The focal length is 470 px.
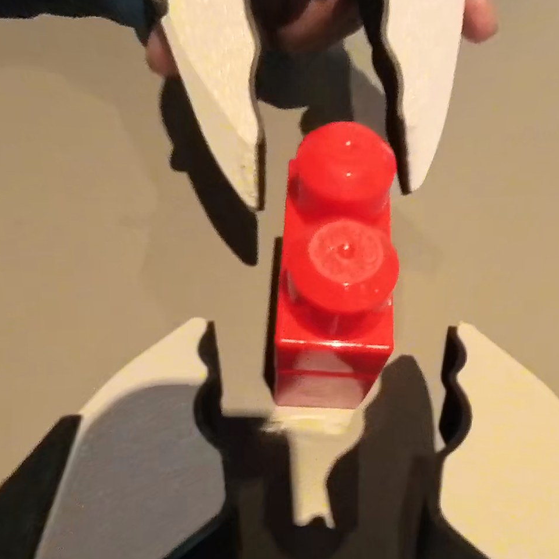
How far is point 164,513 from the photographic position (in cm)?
6.8

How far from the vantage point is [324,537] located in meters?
0.145

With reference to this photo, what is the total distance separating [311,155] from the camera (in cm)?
12.6

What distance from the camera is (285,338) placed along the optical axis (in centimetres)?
12.1

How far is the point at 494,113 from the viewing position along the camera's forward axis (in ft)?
0.809

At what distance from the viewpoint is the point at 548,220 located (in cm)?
21.3

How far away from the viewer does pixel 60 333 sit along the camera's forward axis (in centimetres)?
18.5

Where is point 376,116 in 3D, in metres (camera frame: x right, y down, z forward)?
(0.050, -0.079, 0.245)

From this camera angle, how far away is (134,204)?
0.707ft

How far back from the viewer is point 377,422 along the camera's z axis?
165mm
